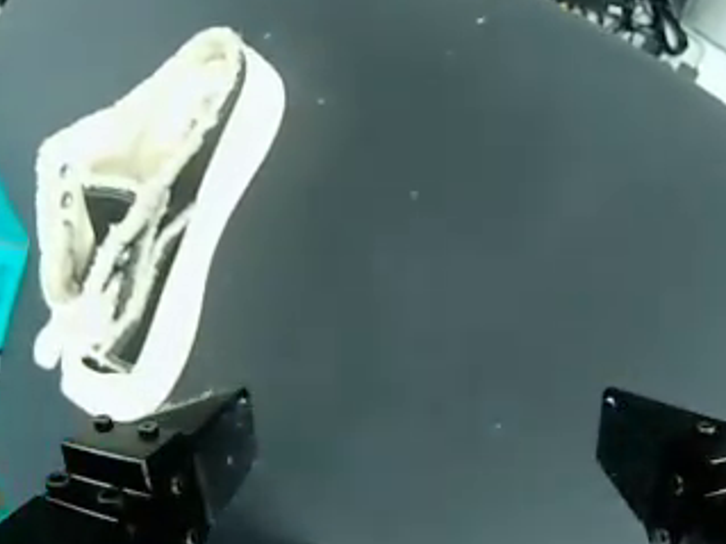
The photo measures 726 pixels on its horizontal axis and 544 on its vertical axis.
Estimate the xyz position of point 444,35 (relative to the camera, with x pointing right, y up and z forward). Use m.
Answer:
(0.046, 0.139, 0.256)

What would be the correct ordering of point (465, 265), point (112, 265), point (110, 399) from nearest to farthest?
1. point (112, 265)
2. point (465, 265)
3. point (110, 399)

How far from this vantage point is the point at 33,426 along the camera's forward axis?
37.6cm

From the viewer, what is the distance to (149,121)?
27.0 centimetres

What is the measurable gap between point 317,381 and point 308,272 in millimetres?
63

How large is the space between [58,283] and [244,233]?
124 millimetres

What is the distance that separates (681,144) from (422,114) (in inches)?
5.77

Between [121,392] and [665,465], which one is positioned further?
[121,392]

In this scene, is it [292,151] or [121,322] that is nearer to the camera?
[121,322]

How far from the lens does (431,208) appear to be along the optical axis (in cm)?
25.4

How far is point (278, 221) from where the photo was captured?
286 mm

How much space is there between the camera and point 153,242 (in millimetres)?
238

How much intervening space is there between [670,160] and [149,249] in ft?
0.917

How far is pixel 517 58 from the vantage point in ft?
0.791

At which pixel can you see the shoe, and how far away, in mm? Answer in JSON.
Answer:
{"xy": [149, 233], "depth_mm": 231}

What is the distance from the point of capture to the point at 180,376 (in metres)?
0.307

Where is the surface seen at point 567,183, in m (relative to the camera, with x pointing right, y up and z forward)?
(0.106, 0.045, 0.230)

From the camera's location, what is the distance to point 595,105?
226 millimetres
